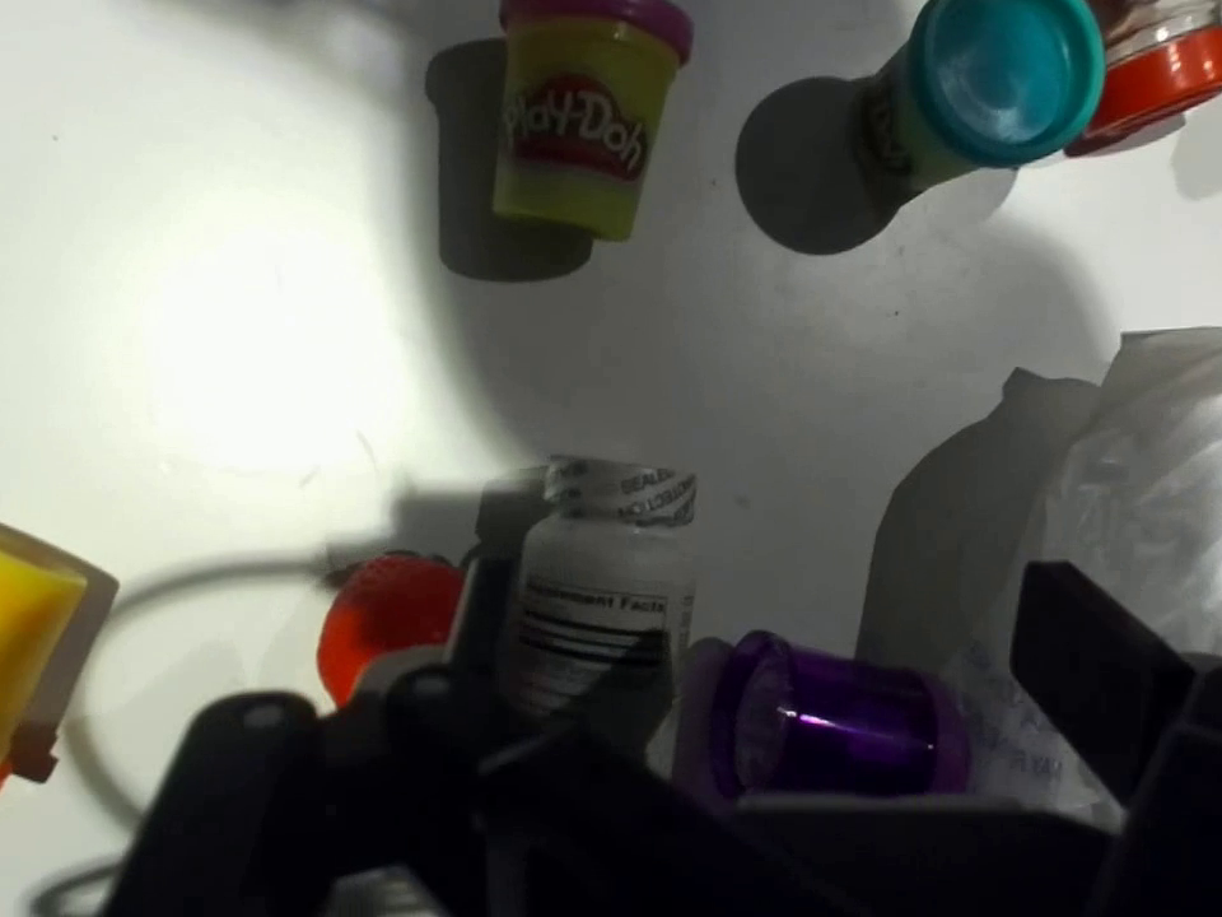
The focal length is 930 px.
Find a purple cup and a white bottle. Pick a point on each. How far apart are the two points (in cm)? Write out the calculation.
Purple cup: at (830, 724), depth ≈ 23.8 cm
White bottle: at (598, 619), depth ≈ 20.2 cm
Gap across the image ≈ 6.8 cm
Depth gap = 23.8 − 20.2 = 3.6 cm
Total distance = √(gap across the image² + depth gap²) = √(6.8² + 3.6²) = 7.7 cm
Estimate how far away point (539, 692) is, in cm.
20.5
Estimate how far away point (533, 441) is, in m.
0.27
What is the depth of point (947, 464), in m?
0.29
